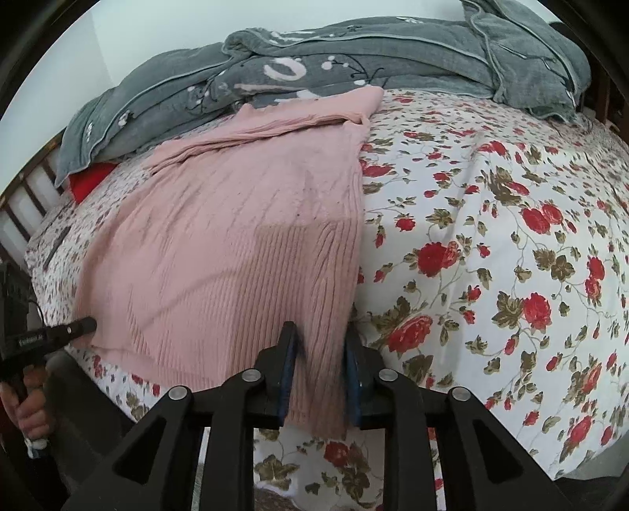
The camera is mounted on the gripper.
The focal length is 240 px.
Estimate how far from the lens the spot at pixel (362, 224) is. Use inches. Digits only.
5.2

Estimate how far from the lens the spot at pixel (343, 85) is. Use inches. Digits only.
15.7

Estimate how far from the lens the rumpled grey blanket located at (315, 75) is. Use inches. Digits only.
15.4

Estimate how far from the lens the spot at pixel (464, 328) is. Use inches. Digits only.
3.8

